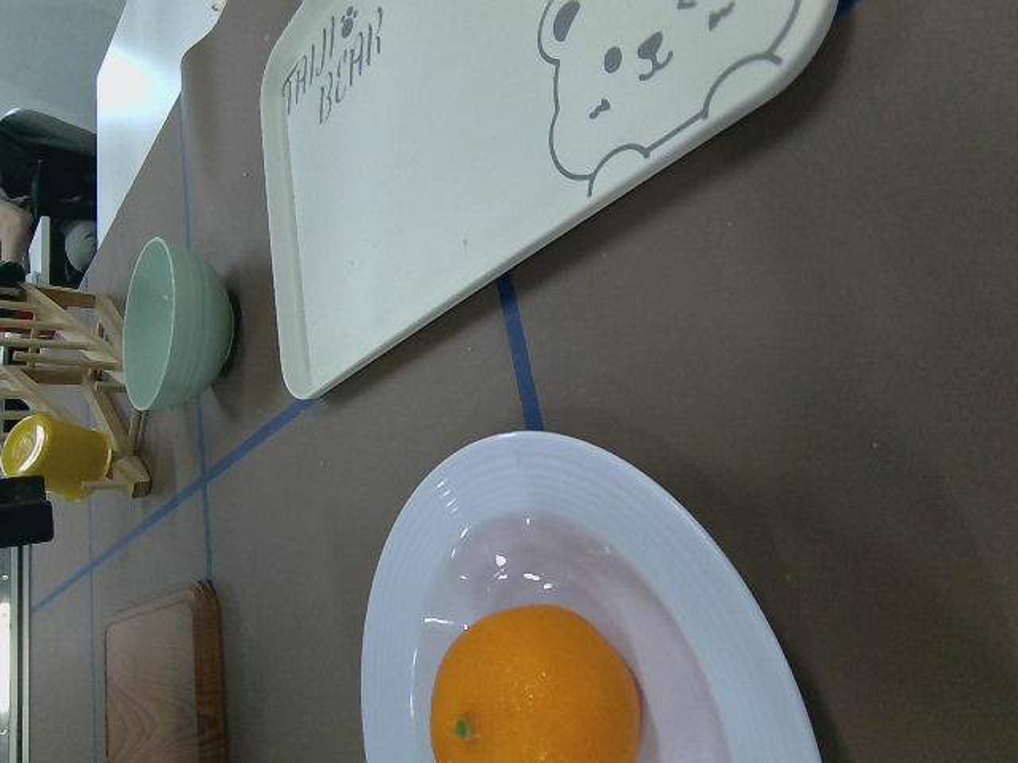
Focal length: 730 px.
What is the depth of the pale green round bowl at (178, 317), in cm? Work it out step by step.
Real span ~ 11.8 cm
Edge pixels: (175, 404), (182, 247)
Span in the image = sqrt((182 - 175)**2 + (404 - 247)**2) = 157 px
Distance from the camera = focal length * real span / span in the image = 730 * 11.8 / 157 = 54.9 cm
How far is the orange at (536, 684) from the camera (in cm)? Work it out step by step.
Real span ~ 6.9 cm
Edge pixels: (435, 684), (635, 684)
Span in the image = 635 - 435 = 200 px
Distance from the camera = focal length * real span / span in the image = 730 * 6.9 / 200 = 25.2 cm
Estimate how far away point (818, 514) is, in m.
0.219
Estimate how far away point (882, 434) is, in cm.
20.7
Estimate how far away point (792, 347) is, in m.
0.228
